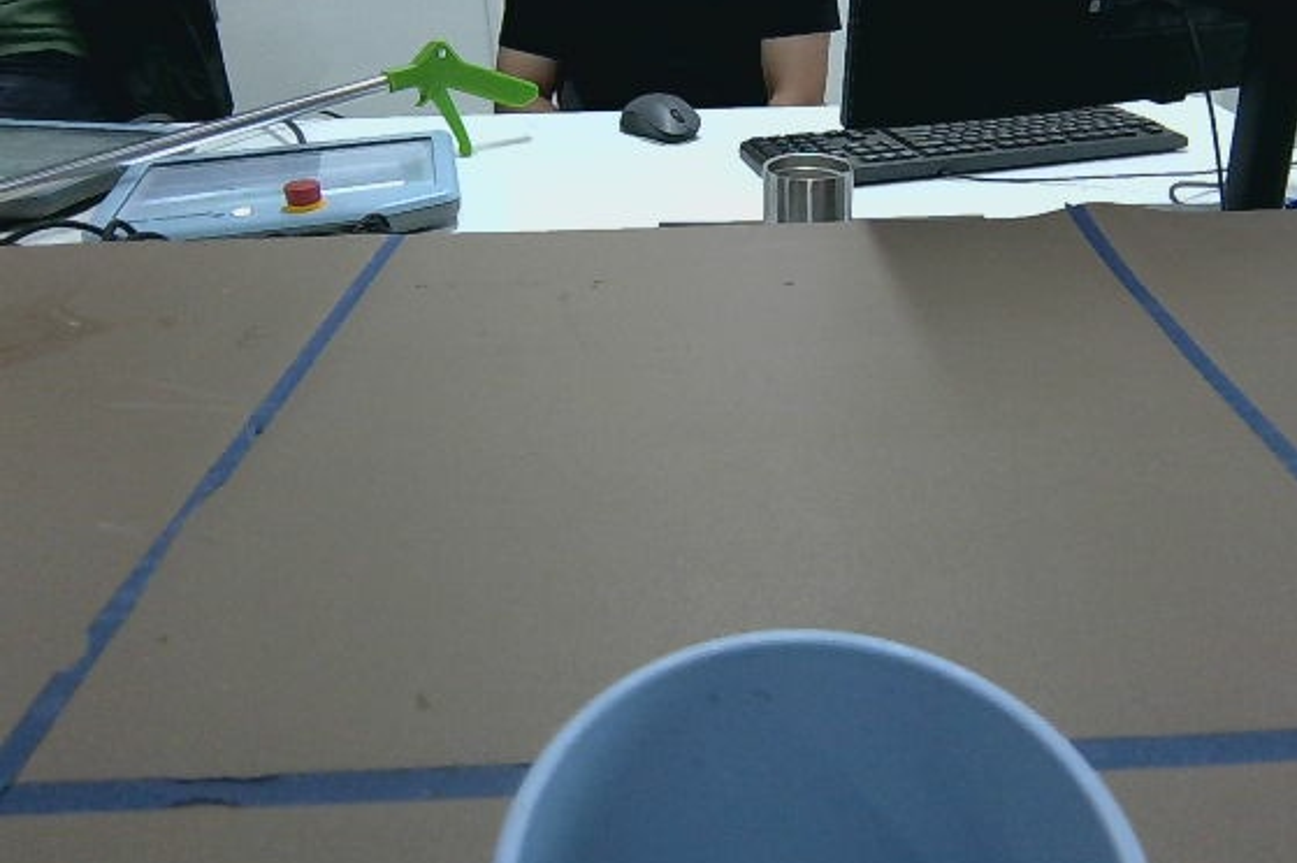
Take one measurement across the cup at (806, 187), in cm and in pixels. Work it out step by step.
Real size ~ 5.5 cm
Opposite edges: (764, 187), (852, 187)
Size in the image = 852 - 764 = 88 px
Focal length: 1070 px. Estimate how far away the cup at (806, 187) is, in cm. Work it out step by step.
Depth = focal length * real size / size in the image = 1070 * 5.5 / 88 = 66.9 cm
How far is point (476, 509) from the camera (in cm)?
37.8
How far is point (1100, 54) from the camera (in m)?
0.732
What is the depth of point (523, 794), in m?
0.140
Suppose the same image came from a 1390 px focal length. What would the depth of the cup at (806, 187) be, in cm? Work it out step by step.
Depth = focal length * real size / size in the image = 1390 * 5.5 / 88 = 86.9 cm
